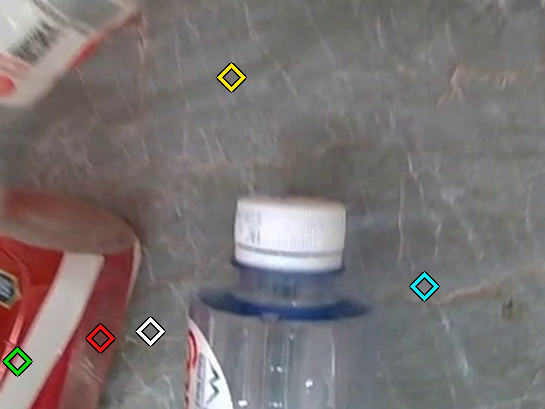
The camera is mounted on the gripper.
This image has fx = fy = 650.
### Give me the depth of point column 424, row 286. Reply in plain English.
I'd estimate 8.4 inches.

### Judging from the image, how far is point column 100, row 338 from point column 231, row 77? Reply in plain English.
I'd say 3.7 inches.

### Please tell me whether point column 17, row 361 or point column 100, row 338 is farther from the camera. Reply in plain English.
Looks like point column 100, row 338.

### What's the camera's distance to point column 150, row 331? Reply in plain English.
Roughly 9.1 inches from the viewpoint.

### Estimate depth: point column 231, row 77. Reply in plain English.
Around 8.6 inches.

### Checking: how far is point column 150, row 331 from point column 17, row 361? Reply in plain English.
roughly 2.4 inches

